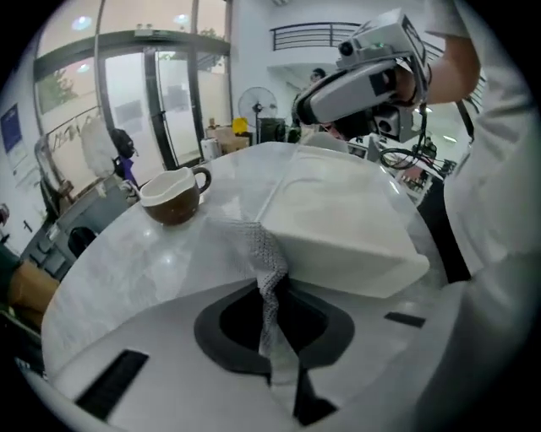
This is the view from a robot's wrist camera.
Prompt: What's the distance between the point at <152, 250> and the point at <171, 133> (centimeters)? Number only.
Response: 276.0

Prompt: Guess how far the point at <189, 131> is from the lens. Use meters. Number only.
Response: 2.027

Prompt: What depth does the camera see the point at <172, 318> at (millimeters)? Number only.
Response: 92

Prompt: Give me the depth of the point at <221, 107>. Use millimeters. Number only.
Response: 2351

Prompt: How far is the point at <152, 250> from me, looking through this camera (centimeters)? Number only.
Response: 15.4

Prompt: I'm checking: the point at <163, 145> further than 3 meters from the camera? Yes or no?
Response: No.

